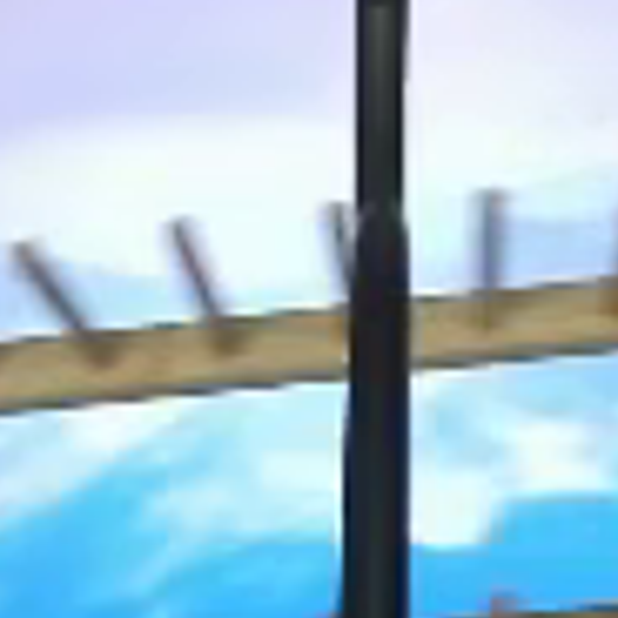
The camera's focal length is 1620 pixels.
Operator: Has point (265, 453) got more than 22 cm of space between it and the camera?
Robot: yes
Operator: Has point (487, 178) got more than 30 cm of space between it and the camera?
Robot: yes
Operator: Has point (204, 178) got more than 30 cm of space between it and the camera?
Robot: yes
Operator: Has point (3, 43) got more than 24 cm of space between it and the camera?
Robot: yes
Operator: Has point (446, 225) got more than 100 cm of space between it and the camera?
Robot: no
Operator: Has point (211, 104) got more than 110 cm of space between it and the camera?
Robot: no
